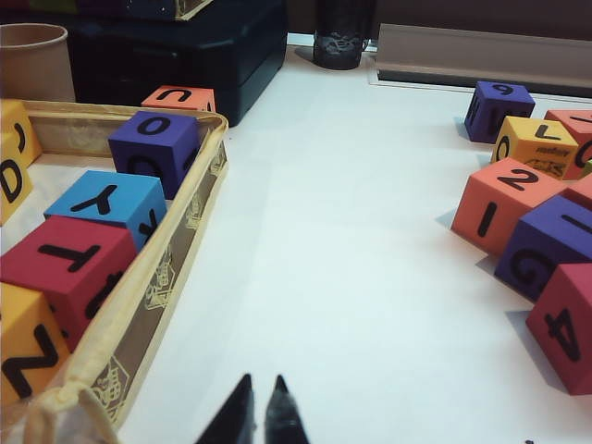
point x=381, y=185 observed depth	15 inches
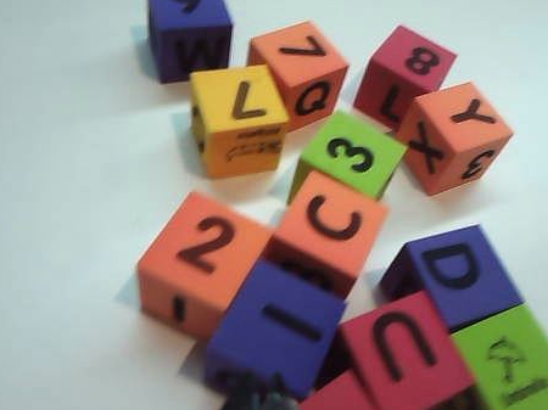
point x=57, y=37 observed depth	16 inches
